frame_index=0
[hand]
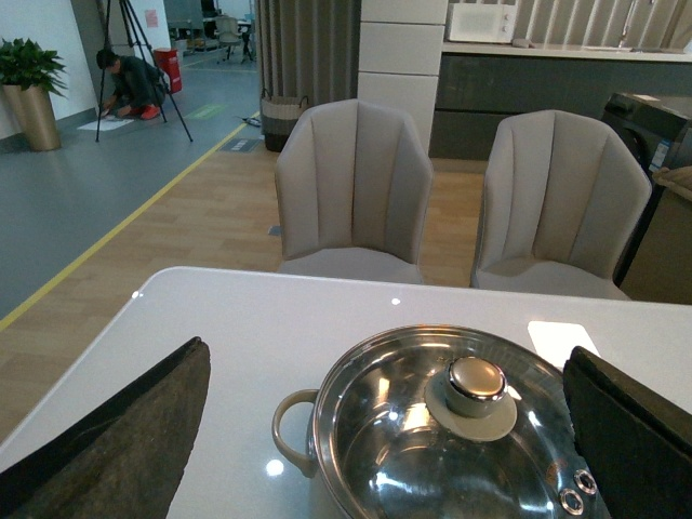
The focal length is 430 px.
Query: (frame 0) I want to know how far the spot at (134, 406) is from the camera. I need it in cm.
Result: The depth of the spot at (134, 406) is 7.5 cm.
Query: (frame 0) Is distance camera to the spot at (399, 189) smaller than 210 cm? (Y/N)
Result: Y
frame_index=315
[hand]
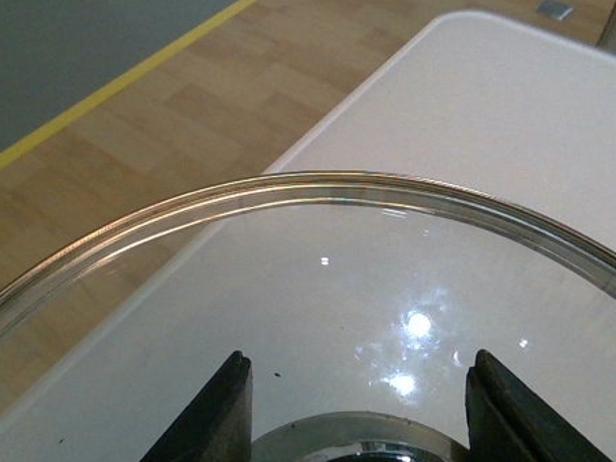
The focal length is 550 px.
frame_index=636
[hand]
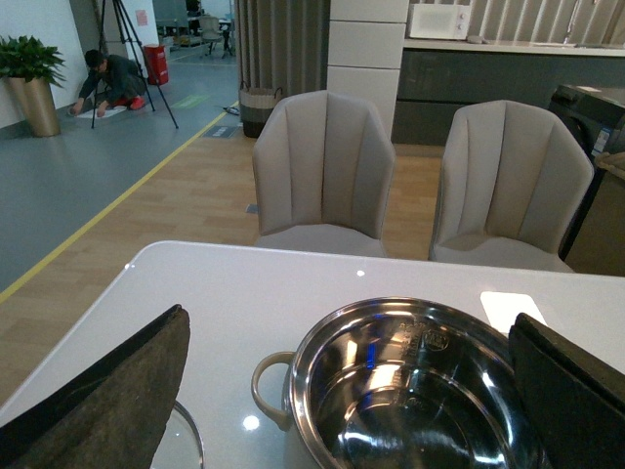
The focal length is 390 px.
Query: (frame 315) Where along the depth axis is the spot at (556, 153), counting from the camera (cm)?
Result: In camera coordinates, the spot at (556, 153) has a depth of 42.4 cm.
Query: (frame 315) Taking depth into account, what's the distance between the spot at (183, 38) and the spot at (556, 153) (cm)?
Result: The spot at (183, 38) and the spot at (556, 153) sit about 173.8 cm from each other.
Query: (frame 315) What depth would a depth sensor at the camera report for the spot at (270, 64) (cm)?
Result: The camera is separated from the spot at (270, 64) by 182.1 cm.
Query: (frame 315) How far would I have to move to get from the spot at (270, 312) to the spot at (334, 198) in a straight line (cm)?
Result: Between the spot at (270, 312) and the spot at (334, 198), the distance is 5.1 cm.
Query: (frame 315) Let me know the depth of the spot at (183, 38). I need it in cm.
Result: The spot at (183, 38) is at a depth of 192.5 cm.
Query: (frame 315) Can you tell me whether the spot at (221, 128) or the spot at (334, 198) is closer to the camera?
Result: Of the two, the spot at (221, 128) and the spot at (334, 198), the one nearest the camera is the spot at (334, 198).
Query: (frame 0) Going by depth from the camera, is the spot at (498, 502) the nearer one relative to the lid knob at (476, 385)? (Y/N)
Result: N
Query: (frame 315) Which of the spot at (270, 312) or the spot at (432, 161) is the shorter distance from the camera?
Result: Between the spot at (432, 161) and the spot at (270, 312), the nearer to the camera turns out to be the spot at (270, 312).
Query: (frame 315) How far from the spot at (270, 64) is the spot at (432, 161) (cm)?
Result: The distance of the spot at (432, 161) from the spot at (270, 64) is about 151.0 cm.
